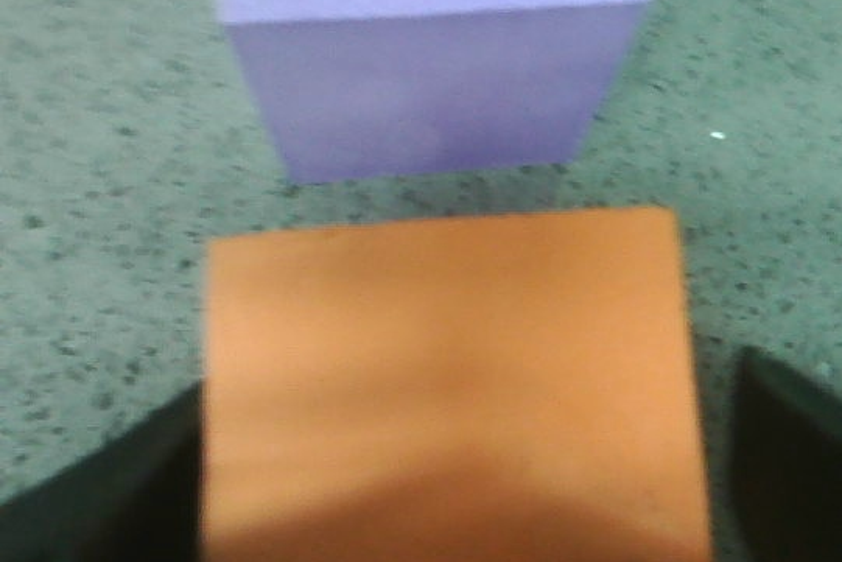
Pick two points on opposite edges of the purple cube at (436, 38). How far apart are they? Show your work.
True span ≈ 5.9 cm
Edges: (232, 38), (629, 38)
Apparent span = 629 - 232 = 397 px
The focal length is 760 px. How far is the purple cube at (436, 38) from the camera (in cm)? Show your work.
Depth = focal length * true span / apparent span = 760 * 5.9 / 397 = 11.3 cm
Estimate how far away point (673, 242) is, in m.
0.099
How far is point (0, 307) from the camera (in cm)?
14.7
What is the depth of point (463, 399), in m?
0.090
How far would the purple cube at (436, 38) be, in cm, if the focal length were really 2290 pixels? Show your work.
Depth = focal length * true span / apparent span = 2290 * 5.9 / 397 = 34.0 cm
